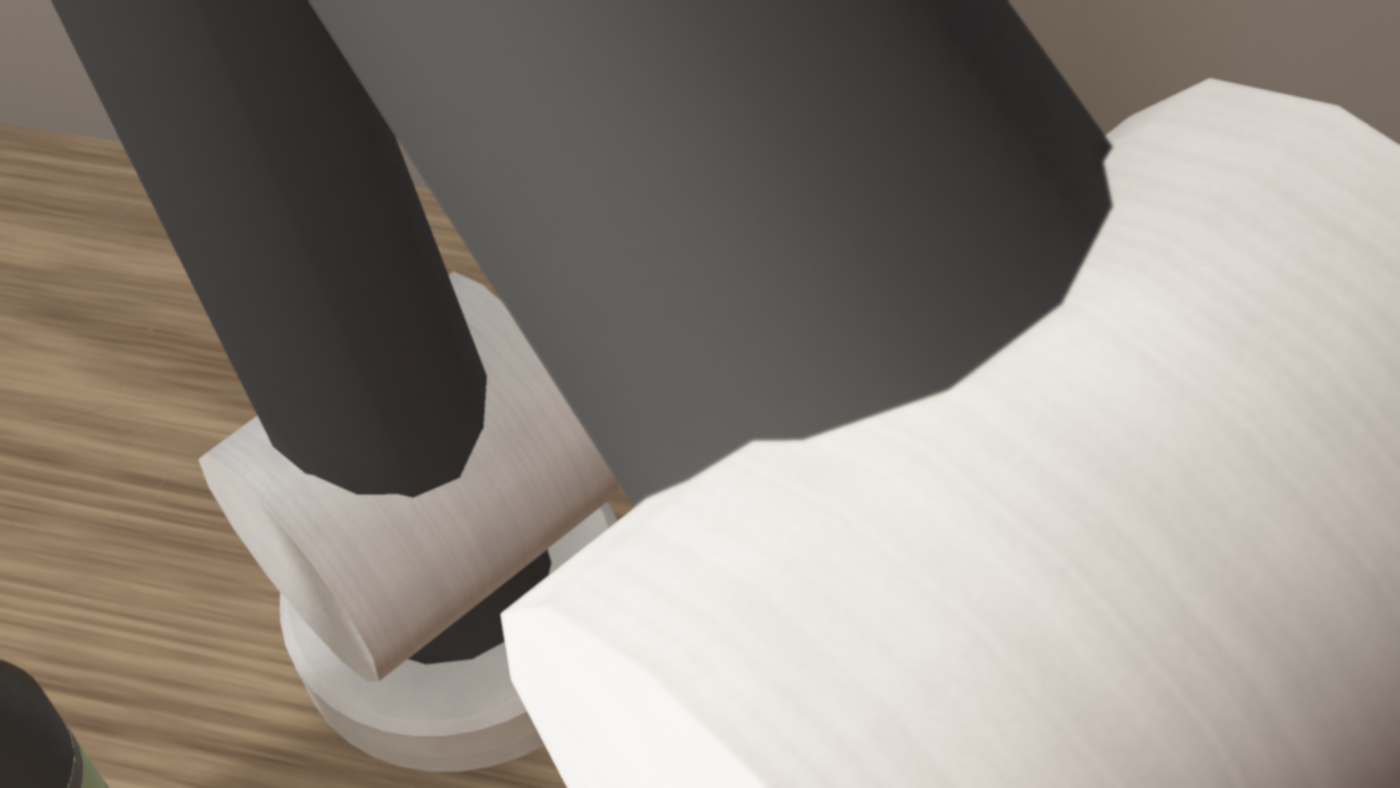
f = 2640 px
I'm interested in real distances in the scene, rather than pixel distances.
* **Euclidean distance the point at x=655, y=19 to the point at x=804, y=98:** 0.020 m
* **the point at x=338, y=596 camera range:** 0.863 m
* **the point at x=476, y=577 camera depth:** 0.894 m
